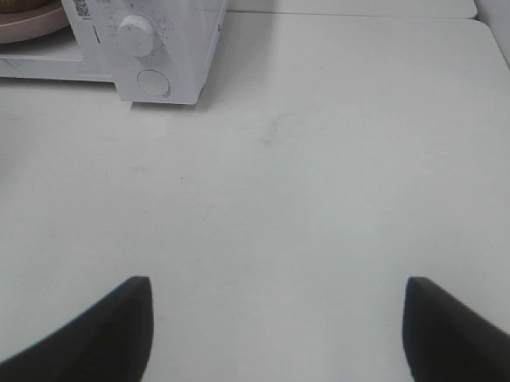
Prompt: On the wrist camera, does the arm need to shift up or down to be pointed dead at the round button at (135, 32)?
Response: Go up.

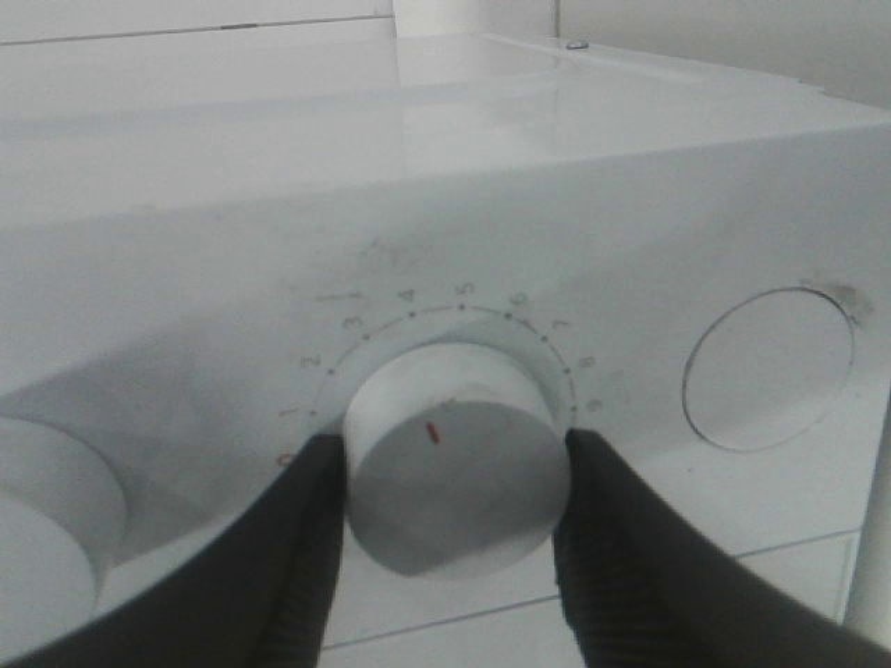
Prompt: On the wrist camera, does the arm need to shift up or down to be pointed dead at the round button at (455, 452)?
Response: Go up.

